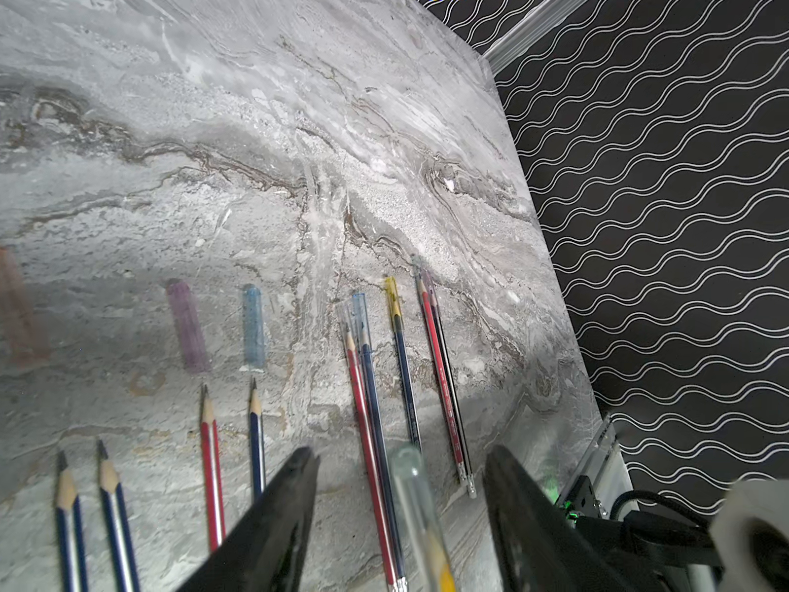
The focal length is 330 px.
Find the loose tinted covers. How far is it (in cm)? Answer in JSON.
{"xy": [187, 326], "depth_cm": 17.7}
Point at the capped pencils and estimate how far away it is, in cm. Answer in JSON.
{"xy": [402, 348], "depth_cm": 28.4}
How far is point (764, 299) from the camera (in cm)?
47.2
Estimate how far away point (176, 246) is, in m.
0.188
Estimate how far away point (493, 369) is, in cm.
38.6
